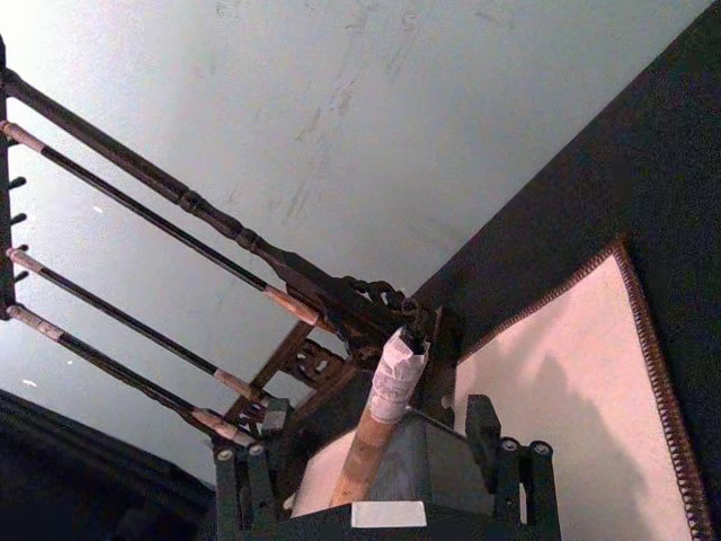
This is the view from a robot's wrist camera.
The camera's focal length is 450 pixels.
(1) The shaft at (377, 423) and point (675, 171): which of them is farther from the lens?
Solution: point (675, 171)
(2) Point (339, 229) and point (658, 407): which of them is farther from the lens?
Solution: point (339, 229)
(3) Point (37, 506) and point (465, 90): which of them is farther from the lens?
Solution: point (37, 506)
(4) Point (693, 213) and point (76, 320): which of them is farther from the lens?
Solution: point (76, 320)
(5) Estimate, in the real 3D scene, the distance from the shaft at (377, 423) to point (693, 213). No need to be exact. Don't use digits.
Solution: seven inches
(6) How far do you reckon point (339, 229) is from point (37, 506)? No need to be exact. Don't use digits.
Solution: thirty-six inches
